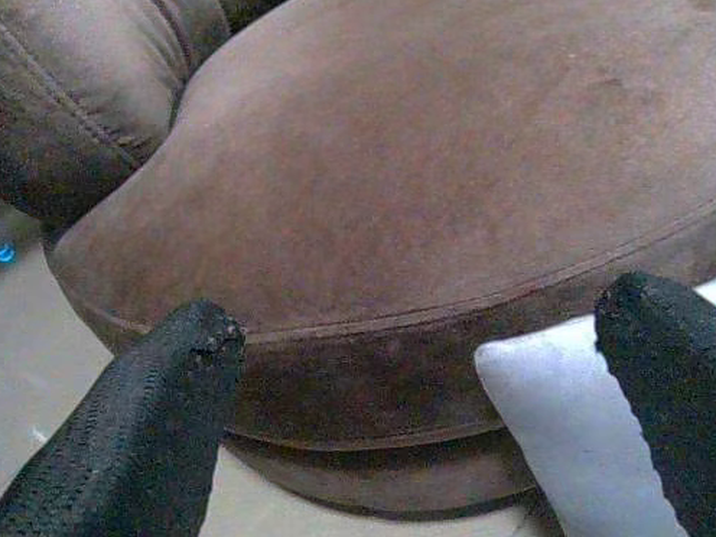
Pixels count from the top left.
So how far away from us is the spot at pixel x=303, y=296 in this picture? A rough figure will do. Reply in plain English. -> The distance from the camera to the spot at pixel x=303, y=296 is 33cm.
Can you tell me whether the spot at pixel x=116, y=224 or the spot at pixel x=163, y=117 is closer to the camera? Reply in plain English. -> Between the spot at pixel x=116, y=224 and the spot at pixel x=163, y=117, the lens is nearest to the spot at pixel x=116, y=224.
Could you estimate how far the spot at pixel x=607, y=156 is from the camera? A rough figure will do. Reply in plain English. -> The distance from the camera to the spot at pixel x=607, y=156 is 31cm.
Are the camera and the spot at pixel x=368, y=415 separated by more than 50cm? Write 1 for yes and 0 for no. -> 0
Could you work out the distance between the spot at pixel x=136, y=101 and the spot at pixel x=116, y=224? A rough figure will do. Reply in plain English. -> The estimated distance from the spot at pixel x=116, y=224 to the spot at pixel x=136, y=101 is 11cm.
